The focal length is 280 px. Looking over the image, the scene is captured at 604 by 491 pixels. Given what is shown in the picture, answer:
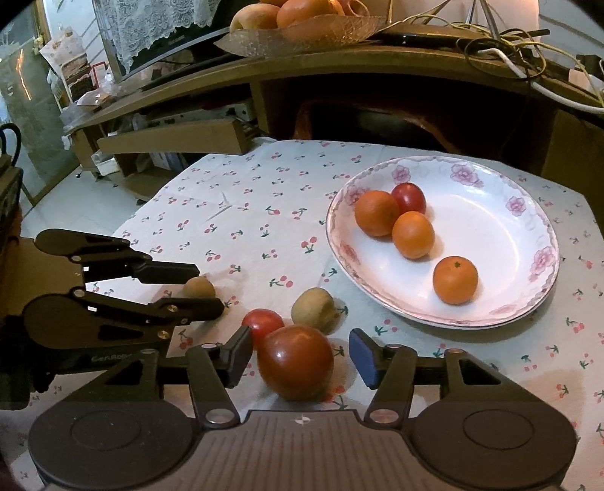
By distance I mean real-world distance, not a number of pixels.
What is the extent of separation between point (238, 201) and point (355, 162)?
14.4 cm

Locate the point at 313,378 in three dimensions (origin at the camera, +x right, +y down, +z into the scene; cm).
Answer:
(0.4, 5.0, 12.0)

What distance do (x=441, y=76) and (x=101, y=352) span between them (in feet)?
1.22

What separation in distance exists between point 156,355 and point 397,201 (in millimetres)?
194

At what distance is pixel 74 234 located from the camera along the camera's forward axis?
0.537ft

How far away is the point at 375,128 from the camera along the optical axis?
0.39 m

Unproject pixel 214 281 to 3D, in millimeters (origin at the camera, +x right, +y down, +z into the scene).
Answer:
(-75, 13, 228)

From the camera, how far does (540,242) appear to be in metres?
0.15

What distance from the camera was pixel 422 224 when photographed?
0.587 ft

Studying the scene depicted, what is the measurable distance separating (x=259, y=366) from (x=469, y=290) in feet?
0.42

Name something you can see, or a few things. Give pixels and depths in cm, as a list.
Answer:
- floral white plate [527,241]: 16.6 cm
- large dark red fruit [297,363]: 11.8 cm
- wooden desk [377,65]: 24.2 cm
- smaller red fruit [263,325]: 14.2 cm
- brown fruit [313,304]: 16.9 cm

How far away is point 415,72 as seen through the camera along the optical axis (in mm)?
238

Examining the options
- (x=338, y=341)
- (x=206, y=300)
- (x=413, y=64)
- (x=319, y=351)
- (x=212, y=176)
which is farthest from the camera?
(x=212, y=176)

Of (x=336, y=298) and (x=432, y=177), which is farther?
(x=432, y=177)

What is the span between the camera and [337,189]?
0.28 metres

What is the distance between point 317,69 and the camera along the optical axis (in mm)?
278

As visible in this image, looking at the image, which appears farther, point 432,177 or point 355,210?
point 432,177

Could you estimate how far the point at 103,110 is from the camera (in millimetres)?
705
